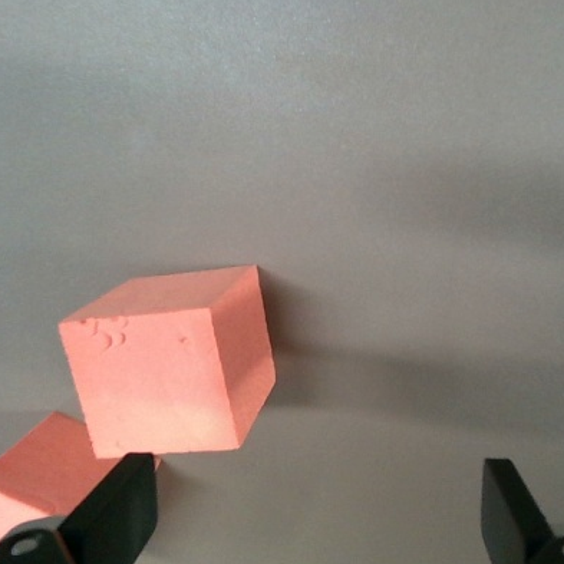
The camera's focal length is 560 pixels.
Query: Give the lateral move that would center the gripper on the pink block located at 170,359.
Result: Estimate: 5.9 cm to the left.
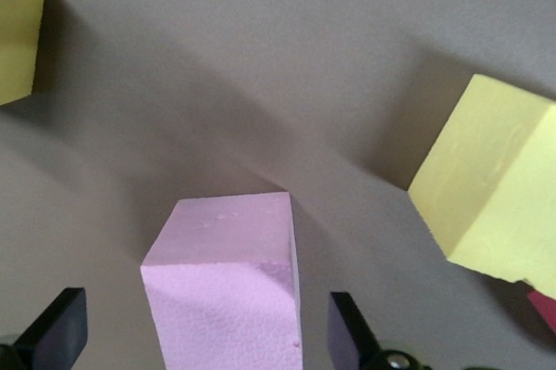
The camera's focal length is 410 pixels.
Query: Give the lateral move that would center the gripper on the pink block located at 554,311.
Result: Estimate: 16.6 cm to the right.
